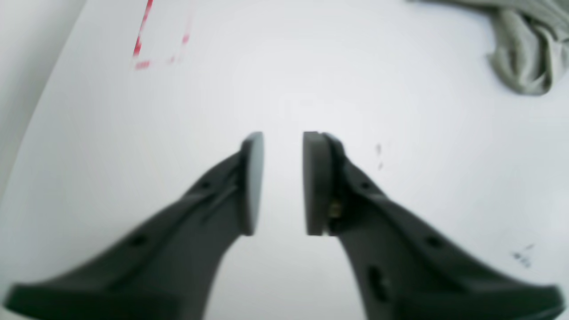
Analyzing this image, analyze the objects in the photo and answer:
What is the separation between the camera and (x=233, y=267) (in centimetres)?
20.1

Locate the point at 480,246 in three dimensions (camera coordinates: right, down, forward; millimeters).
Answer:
(140, 62, 175)

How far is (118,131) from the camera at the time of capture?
291 millimetres

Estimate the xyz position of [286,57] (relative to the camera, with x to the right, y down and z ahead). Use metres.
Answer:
(-0.004, -0.127, 0.290)

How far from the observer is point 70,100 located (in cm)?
33.5

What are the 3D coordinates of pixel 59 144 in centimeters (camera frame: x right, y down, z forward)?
(-29.1, -2.3, 30.2)

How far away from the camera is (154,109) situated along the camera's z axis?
294 millimetres

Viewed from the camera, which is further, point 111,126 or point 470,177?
point 111,126

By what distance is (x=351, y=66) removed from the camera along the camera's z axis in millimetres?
266

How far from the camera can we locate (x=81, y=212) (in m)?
0.252

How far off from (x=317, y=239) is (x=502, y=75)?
23.5 centimetres

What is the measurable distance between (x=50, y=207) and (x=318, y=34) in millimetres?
366

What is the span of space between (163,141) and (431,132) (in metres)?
0.275

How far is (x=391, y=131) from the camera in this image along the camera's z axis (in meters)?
0.225

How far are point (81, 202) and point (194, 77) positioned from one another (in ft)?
0.624

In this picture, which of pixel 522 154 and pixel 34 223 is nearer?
pixel 522 154

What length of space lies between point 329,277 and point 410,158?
121 mm

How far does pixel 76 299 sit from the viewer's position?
41 mm

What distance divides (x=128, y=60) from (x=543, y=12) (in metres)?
0.500

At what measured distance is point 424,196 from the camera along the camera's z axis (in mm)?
196
